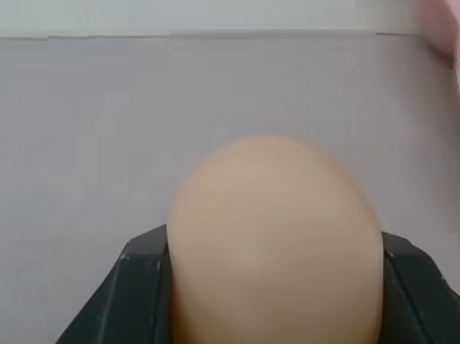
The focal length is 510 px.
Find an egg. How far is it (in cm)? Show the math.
Location: (272, 229)
Edges: (173, 281), (382, 267)
Span in pixels = √((382 − 173)² + (281 − 267)²) = 209 px
True span ≈ 3.2 cm
Distance = focal length × true span ÷ span in pixels = 510 × 3.2 ÷ 209 = 7.8 cm
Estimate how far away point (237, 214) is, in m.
0.077
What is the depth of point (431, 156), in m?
0.137
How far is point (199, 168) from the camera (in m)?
0.094
